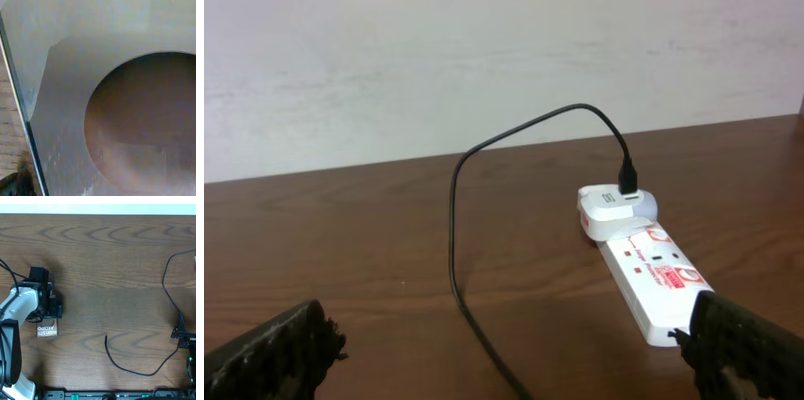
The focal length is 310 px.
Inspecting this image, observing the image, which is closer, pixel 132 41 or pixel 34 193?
pixel 132 41

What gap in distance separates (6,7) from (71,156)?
1.65 inches

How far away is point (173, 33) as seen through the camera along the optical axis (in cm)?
6.9

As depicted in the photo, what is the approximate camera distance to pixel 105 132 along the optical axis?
0.280ft

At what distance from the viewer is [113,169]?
0.295ft

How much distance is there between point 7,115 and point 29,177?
0.068ft

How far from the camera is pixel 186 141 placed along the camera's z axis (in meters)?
0.081

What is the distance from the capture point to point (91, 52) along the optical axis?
76mm

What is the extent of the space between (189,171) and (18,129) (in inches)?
2.05

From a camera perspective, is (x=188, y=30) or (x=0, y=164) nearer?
(x=188, y=30)

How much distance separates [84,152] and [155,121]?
0.074 ft

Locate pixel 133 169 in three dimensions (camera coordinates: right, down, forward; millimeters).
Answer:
(10, 20, 88)

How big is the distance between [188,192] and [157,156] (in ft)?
0.049

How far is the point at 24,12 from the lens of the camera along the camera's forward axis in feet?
0.249

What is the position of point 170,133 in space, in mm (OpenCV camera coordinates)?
(19, 10, 81)

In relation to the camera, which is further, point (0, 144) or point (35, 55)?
point (0, 144)

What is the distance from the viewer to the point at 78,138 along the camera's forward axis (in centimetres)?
8.8

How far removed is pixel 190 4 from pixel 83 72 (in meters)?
0.031

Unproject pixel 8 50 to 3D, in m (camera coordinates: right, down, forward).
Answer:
(-0.021, -0.012, 0.081)

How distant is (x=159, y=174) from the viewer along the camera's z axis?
0.087m

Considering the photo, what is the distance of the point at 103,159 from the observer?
8.9 cm
